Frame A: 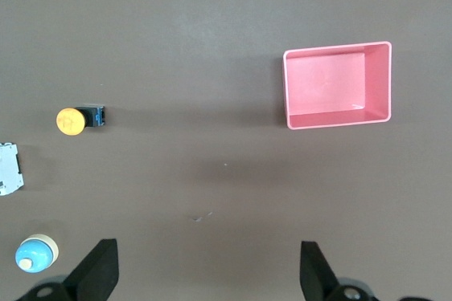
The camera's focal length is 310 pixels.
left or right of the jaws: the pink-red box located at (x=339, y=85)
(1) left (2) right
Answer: 2
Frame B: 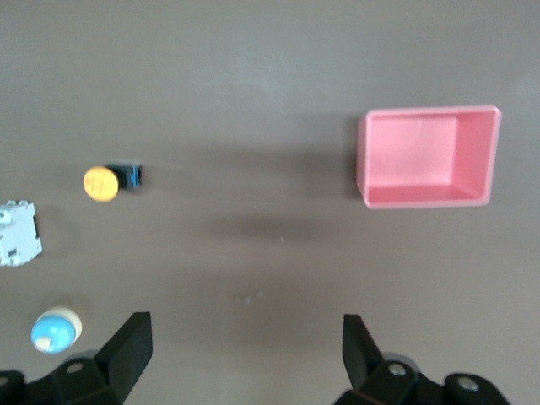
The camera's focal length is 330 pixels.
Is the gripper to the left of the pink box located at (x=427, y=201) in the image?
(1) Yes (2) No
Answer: 1
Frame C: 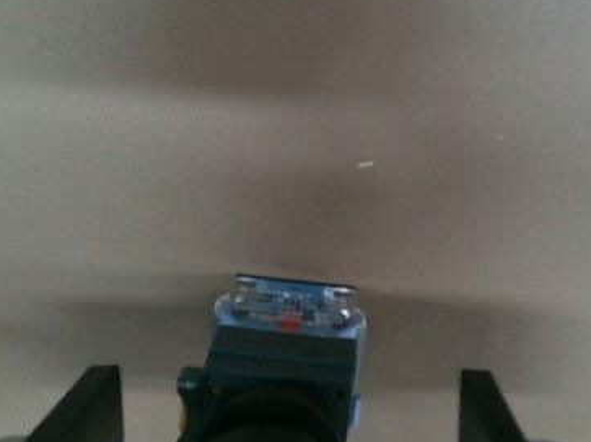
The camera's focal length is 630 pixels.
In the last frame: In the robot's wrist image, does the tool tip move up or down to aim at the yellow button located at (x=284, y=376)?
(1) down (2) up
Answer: 2
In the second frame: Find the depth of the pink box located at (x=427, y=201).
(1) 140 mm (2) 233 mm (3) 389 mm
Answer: 3
